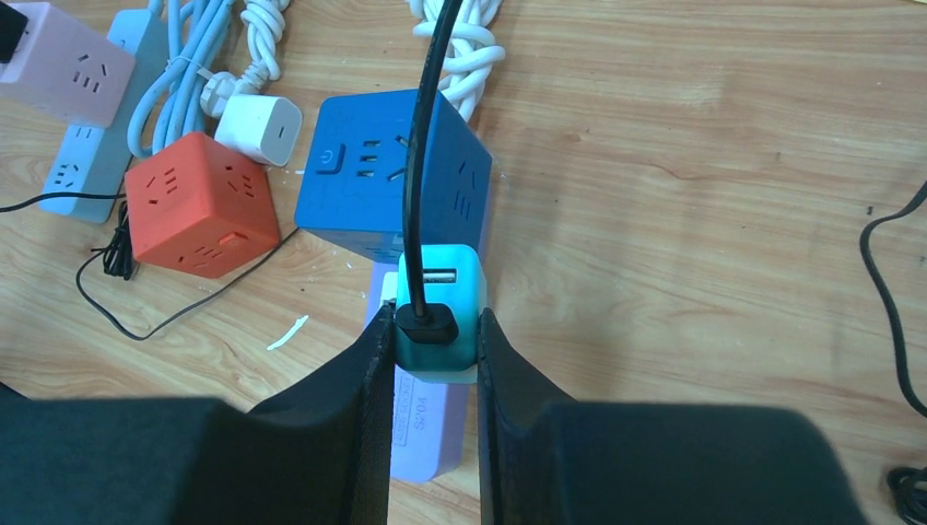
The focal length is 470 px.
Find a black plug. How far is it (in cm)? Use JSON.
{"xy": [433, 330], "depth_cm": 13.0}
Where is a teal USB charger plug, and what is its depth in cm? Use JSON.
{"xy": [438, 363], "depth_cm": 13.6}
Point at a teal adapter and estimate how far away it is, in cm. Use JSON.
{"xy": [91, 159], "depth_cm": 34.6}
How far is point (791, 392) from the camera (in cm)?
19.7
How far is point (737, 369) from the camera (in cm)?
20.5
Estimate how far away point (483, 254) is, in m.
0.256
